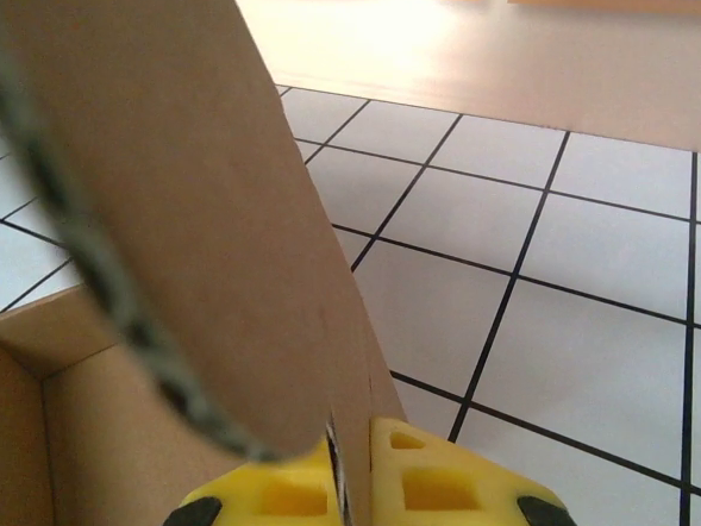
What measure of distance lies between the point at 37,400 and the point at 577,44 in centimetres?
44.4

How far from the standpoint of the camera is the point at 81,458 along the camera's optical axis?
0.22 metres

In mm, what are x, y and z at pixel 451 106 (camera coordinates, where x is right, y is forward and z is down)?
(99, 462, -153)

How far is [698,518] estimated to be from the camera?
0.634 feet

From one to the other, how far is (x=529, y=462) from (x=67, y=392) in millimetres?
235

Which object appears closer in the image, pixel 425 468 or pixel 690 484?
pixel 425 468

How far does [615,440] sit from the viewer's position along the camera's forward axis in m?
0.22

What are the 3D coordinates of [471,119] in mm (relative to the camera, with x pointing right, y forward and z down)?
(116, 452, -137)

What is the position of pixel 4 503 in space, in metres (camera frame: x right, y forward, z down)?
(-0.135, 0.180, 0.094)

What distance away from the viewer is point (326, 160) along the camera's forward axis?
421 mm

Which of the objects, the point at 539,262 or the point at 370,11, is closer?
the point at 539,262

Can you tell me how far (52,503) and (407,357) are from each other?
183 mm

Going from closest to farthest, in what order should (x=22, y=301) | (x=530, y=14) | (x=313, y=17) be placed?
(x=22, y=301) < (x=530, y=14) < (x=313, y=17)

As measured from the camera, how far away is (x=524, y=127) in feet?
1.42

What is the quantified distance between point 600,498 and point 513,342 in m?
0.09

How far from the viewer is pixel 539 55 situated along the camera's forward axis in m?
0.40

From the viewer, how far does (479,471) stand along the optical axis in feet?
0.23

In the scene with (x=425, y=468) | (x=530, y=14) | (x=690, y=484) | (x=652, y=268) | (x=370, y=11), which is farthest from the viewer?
(x=370, y=11)

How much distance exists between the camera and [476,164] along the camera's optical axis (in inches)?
15.63

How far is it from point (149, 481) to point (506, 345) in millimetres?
196

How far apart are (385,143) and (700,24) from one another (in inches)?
9.70

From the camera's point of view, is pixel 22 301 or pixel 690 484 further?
pixel 22 301

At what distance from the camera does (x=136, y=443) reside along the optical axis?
0.23 metres
